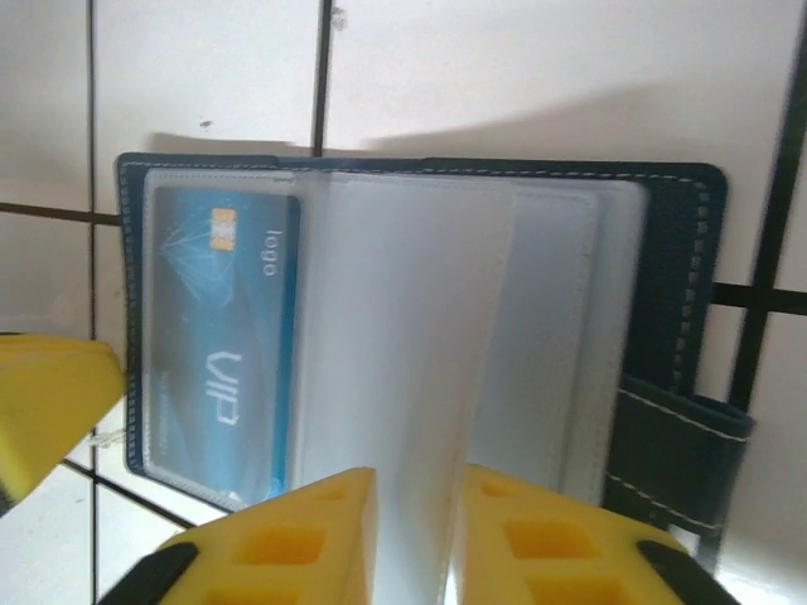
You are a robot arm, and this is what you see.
On the horizontal interval spanning the centers of the blue credit card at (220, 248) and the wallet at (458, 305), which end, right or left, is the wallet at?

Right.

Would a rightward sideways sweep of the gripper, in the camera's view, be the direction that could clip the blue credit card at (220, 248)?

No.

